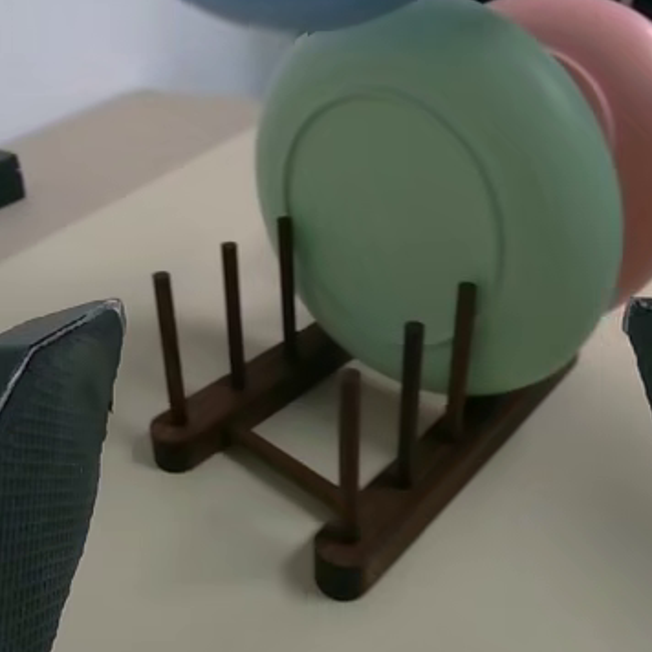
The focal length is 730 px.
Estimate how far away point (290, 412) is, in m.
0.352
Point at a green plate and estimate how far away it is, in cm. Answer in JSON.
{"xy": [436, 158], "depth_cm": 27.0}
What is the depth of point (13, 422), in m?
0.069
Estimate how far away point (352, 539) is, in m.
0.265
